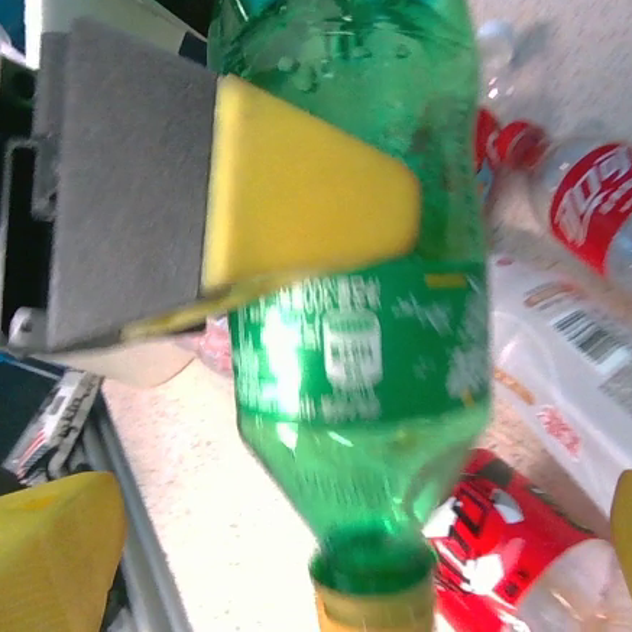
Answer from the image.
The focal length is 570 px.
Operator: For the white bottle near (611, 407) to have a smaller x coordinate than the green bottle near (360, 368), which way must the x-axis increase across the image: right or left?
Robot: Left
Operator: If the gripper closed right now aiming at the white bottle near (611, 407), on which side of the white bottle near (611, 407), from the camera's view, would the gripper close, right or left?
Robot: Left
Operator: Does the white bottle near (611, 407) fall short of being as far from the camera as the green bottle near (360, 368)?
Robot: No
